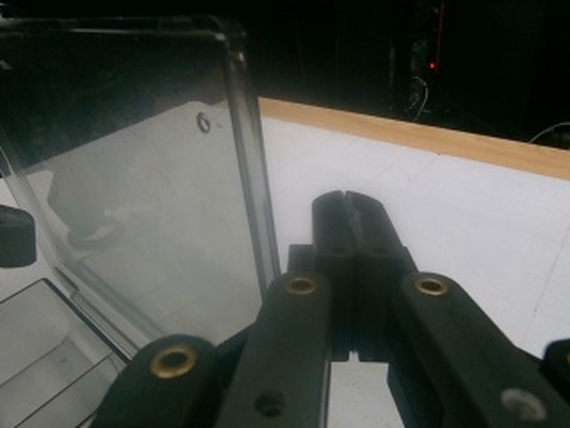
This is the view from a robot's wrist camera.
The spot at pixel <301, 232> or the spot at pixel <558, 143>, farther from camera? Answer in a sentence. Of the spot at pixel <301, 232> and the spot at pixel <558, 143>, the more distant from the viewpoint is the spot at pixel <558, 143>.
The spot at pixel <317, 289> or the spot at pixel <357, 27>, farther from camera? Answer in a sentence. Of the spot at pixel <317, 289> and the spot at pixel <357, 27>, the more distant from the viewpoint is the spot at pixel <357, 27>.
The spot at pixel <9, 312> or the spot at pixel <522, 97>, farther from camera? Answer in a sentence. Of the spot at pixel <9, 312> and the spot at pixel <522, 97>, the more distant from the viewpoint is the spot at pixel <522, 97>.
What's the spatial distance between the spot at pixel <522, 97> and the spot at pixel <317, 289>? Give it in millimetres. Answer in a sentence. A string stretched from the spot at pixel <522, 97> to the spot at pixel <317, 289> would measure 1582 mm.
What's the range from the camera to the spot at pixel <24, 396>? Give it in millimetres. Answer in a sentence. Seen from the camera, the spot at pixel <24, 396> lies at a depth of 208 mm.
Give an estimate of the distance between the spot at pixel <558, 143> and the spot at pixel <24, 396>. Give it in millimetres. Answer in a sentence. Taking depth into account, the spot at pixel <558, 143> and the spot at pixel <24, 396> are 1694 mm apart.
